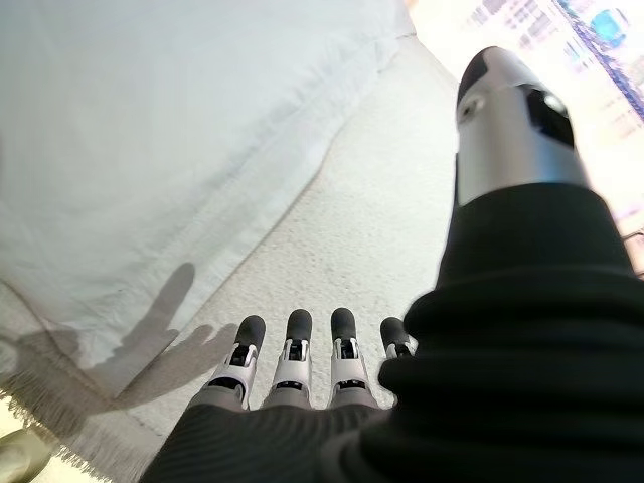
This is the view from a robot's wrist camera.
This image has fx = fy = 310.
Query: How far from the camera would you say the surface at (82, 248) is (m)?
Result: 0.221m
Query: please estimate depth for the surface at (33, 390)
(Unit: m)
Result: 0.236m
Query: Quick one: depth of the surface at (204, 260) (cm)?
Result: 24.8cm
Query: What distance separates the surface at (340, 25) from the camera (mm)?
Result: 353mm
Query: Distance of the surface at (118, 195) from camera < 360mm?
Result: yes
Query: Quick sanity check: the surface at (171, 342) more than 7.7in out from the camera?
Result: yes
